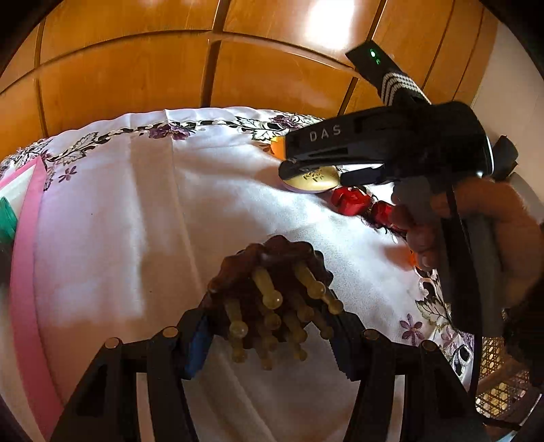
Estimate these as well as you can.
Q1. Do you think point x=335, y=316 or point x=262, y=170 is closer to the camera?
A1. point x=335, y=316

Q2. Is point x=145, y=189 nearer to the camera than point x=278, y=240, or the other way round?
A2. point x=278, y=240

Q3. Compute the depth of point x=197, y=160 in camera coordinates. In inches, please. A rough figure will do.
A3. 8 inches

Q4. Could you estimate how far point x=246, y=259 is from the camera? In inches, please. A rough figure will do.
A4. 4 inches

